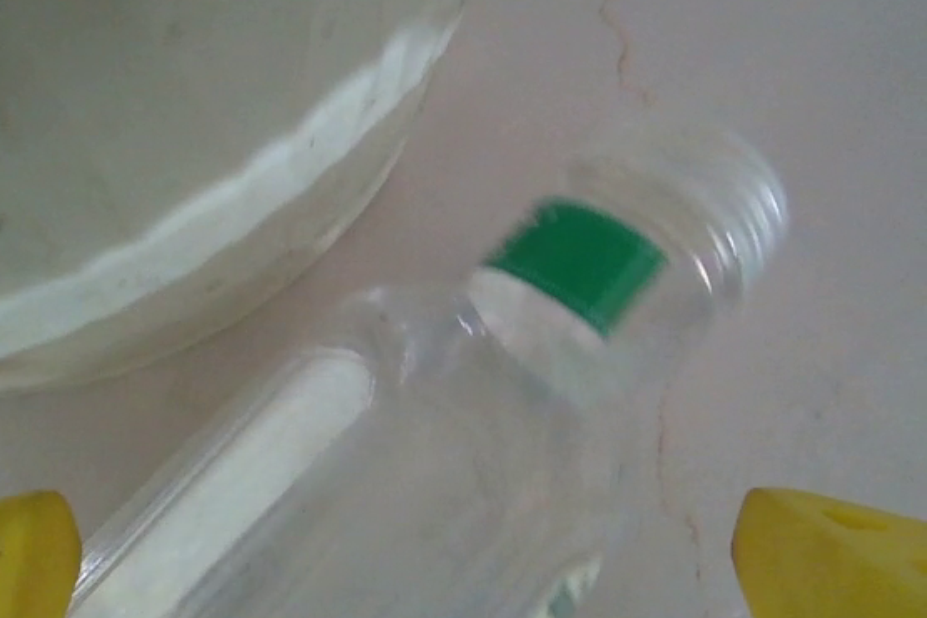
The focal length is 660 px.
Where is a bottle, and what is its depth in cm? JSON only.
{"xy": [398, 516], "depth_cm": 14.6}
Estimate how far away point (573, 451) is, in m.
0.15
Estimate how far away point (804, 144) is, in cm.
17.7
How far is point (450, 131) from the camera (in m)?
0.17
